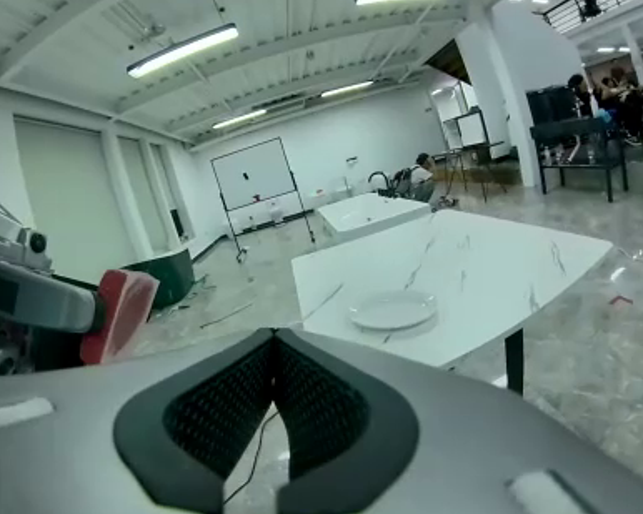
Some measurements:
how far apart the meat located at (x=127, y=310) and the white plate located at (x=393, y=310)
about 49 cm
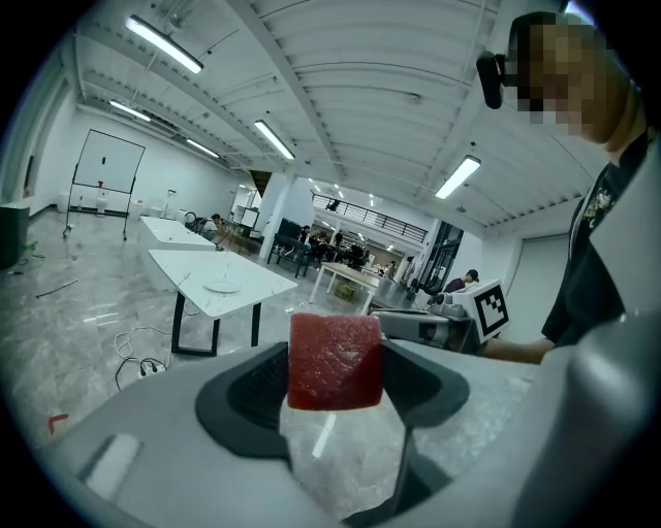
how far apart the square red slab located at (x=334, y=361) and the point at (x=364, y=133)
about 292 cm
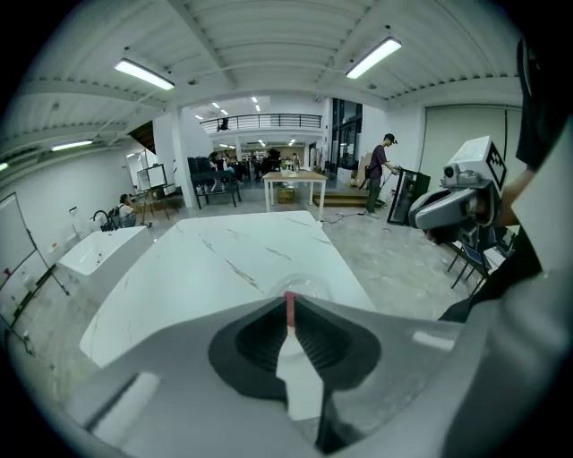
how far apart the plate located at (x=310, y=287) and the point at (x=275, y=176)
about 209 cm
